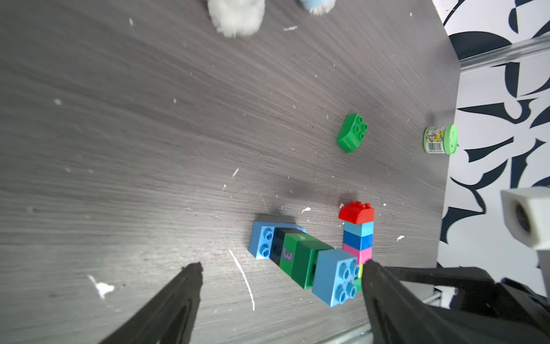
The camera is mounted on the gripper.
Suppose a robot drags the light blue brick at x=363, y=230 a little to the left. Relative to the image, is that away from the centre or toward the centre?
[a] away from the centre
[b] toward the centre

b

If the camera image were accidentally flipped horizontally twice, which side of the gripper would the light blue brick at x=363, y=230 be on, right or left?
[a] left
[b] right

b

